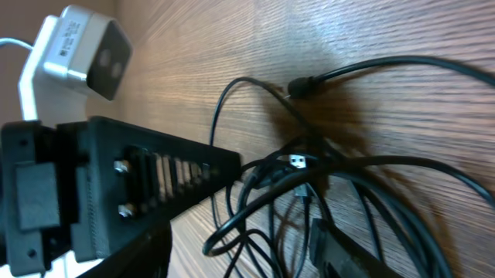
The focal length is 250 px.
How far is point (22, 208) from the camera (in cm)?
10.0
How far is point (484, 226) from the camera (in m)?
0.096
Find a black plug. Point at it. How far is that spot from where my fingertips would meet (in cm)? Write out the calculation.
Where the fingertips would meet: pixel (244, 230), depth ~ 9.5 cm
Black plug: pixel (302, 87), depth ~ 15.5 cm
Forward = object depth - fingertip depth = 15.5 - 9.5 = 6.0 cm
Right of the fingertips ~ 3.6 cm
Down from the fingertips ~ -6.6 cm
Distance = sqrt(forward**2 + right**2 + down**2) = sqrt(6.0**2 + 3.6**2 + (-6.6)**2) = 9.6 cm
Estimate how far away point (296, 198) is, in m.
0.175
